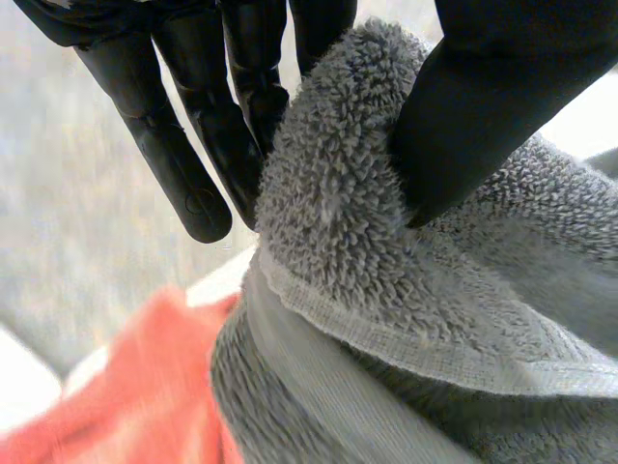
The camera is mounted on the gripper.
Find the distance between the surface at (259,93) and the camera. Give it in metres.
About 0.135 metres
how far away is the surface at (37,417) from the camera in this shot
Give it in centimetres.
About 33.9 centimetres
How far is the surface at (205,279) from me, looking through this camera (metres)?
About 0.679 metres
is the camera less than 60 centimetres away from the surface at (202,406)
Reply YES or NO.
YES
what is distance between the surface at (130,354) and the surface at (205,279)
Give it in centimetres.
About 29.1 centimetres
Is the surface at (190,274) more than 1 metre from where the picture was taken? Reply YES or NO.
NO
